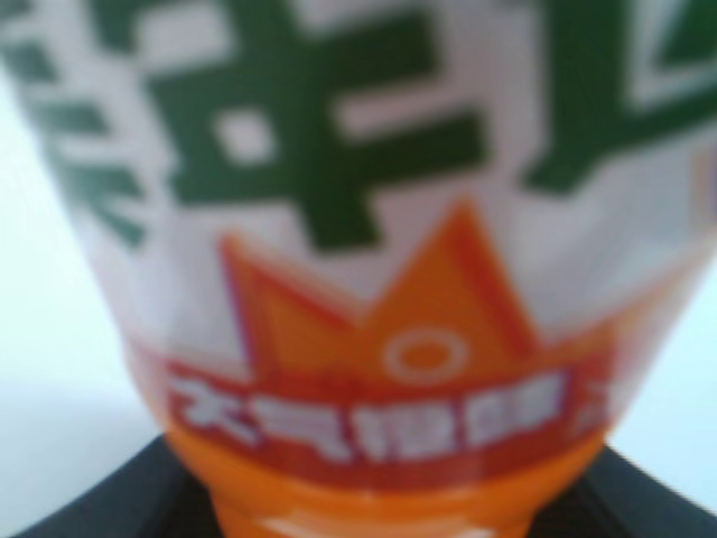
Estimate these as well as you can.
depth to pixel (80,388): 194 millimetres
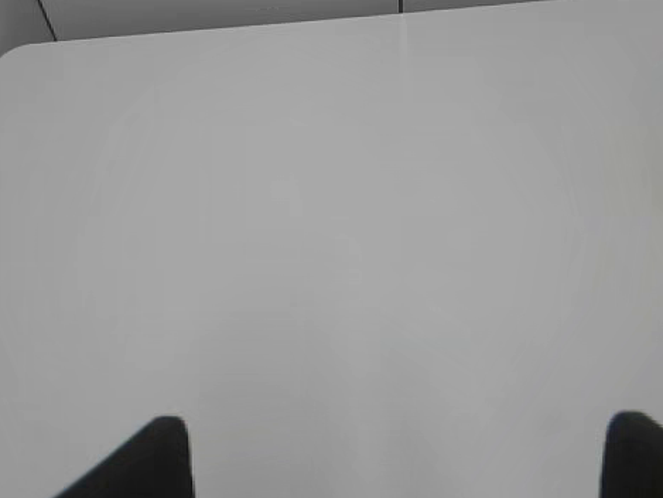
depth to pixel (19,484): 371 millimetres
